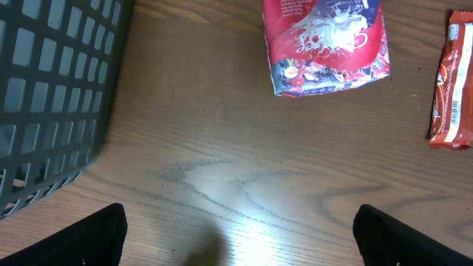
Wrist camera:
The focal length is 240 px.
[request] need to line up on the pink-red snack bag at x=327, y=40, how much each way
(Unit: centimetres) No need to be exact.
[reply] right 10 cm, up 5 cm
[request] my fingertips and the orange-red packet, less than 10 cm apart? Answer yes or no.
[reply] no
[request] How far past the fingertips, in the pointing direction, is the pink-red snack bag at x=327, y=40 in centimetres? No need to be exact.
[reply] about 21 cm
